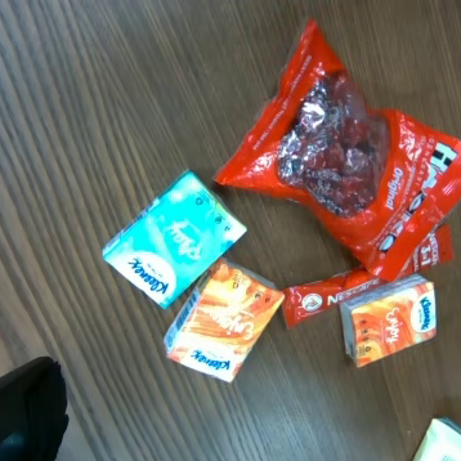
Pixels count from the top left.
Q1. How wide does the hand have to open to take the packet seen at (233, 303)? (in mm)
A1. Roughly 54 millimetres

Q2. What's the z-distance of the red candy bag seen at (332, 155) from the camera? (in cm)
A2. Roughly 26.3 centimetres

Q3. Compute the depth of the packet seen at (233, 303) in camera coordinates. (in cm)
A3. Roughly 27.6 centimetres

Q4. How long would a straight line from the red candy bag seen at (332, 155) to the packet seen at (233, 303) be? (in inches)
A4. Roughly 4.5 inches

